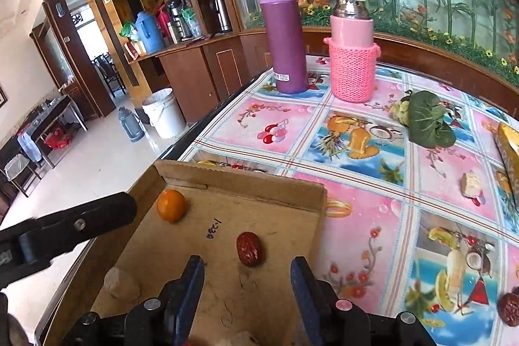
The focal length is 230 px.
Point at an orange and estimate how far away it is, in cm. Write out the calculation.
Pixel: (171, 205)
Edge pixels: (160, 194), (182, 216)
Size in pixels = sqrt((182 - 160)^2 + (216 - 194)^2) = 31 px
Physical size: about 3.2 cm
Depth = focal length * physical size / size in pixels = 230 * 3.2 / 31 = 23.7 cm
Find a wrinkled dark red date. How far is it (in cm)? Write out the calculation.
Pixel: (250, 251)
Edge pixels: (245, 231), (254, 266)
Size in pixels = sqrt((254 - 245)^2 + (266 - 231)^2) = 36 px
Physical size: about 3.0 cm
Depth = focal length * physical size / size in pixels = 230 * 3.0 / 36 = 19.2 cm
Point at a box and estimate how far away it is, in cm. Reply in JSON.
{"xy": [282, 209], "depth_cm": 21.8}
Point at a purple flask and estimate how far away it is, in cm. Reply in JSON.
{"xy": [286, 28], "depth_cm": 27.7}
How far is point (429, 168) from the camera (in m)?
0.208
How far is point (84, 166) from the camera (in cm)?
202.8
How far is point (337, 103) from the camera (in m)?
0.326
